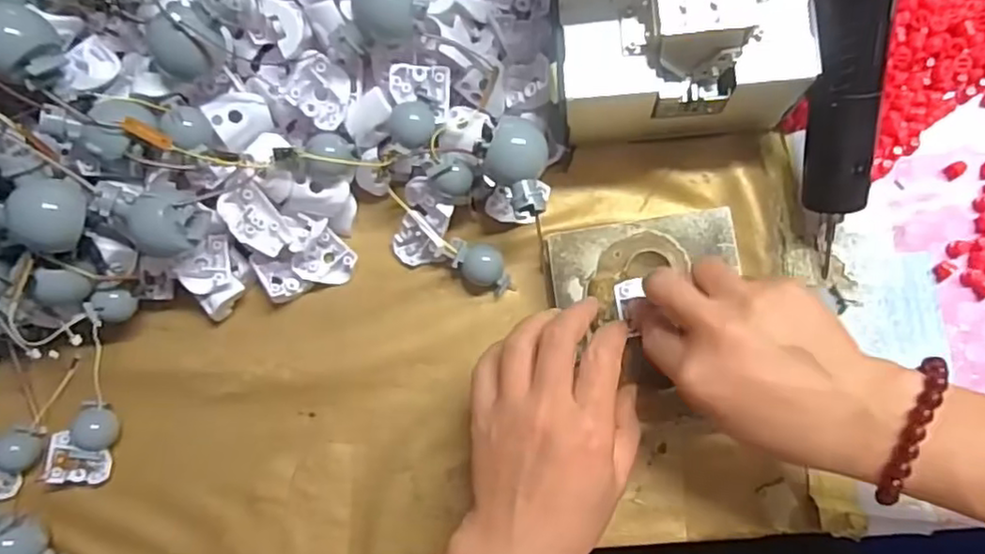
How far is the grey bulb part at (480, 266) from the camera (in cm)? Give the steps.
Endpoints: (452, 269), (506, 269)
Physical size ≈ 3.2 cm
Size in pixels = 506 - 452 = 54 px
Focal length ≈ 660 px
Distance from the camera = focal length * physical size / size in pixels = 660 * 3.2 / 54 = 39.1 cm
